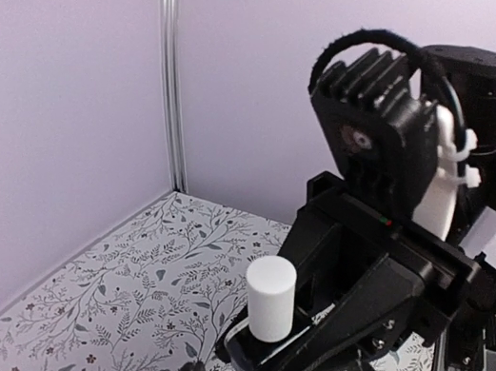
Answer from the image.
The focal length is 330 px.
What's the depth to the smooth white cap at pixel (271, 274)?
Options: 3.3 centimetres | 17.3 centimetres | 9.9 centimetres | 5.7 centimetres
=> 9.9 centimetres
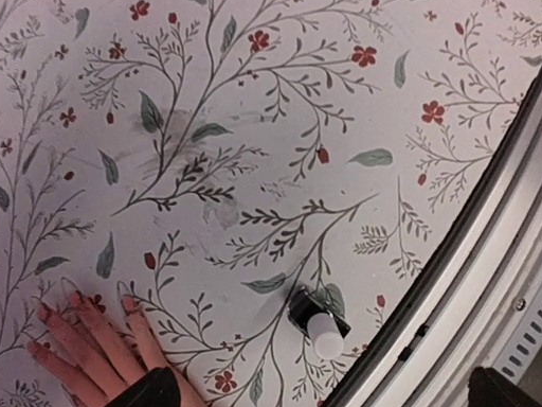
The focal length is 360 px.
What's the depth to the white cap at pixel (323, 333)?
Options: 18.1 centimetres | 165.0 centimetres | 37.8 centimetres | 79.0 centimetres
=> 18.1 centimetres
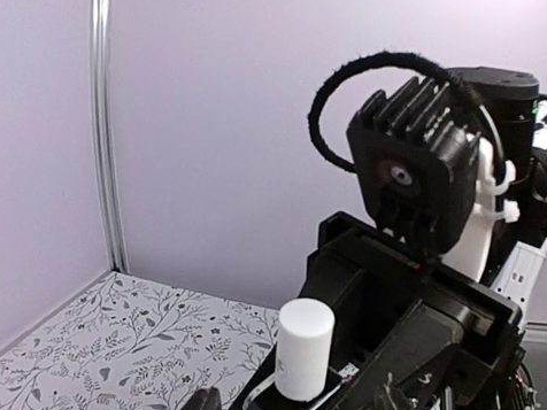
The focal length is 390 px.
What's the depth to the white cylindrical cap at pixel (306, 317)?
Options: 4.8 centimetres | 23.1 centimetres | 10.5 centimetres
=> 10.5 centimetres
